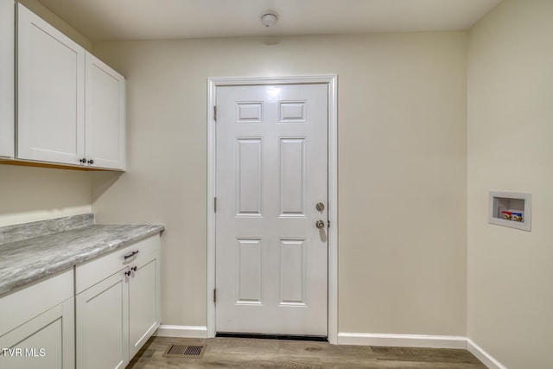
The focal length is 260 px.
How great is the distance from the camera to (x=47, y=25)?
1426 mm

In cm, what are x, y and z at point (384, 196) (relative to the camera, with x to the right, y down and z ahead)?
(86, 10, 209)

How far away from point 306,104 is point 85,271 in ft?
5.99

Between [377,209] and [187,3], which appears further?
[377,209]

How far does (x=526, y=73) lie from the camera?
157 centimetres

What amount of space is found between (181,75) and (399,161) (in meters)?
1.92

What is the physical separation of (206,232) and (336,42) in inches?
73.9

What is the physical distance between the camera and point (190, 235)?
217cm

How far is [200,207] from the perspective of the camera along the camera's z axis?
217cm

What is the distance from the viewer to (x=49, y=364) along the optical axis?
114 centimetres

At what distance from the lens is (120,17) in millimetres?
1905

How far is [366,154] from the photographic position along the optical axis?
209 centimetres

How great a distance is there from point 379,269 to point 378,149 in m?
0.96

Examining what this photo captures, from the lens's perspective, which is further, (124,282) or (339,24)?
(339,24)

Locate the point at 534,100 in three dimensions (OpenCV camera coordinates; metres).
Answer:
(1.51, -0.49, 1.53)

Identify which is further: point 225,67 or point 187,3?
point 225,67

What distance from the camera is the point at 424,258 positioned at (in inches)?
81.6

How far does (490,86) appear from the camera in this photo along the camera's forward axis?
184 centimetres

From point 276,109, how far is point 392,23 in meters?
1.08

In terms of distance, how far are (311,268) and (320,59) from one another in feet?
5.57

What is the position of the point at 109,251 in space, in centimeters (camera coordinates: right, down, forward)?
(-97, 38, 151)
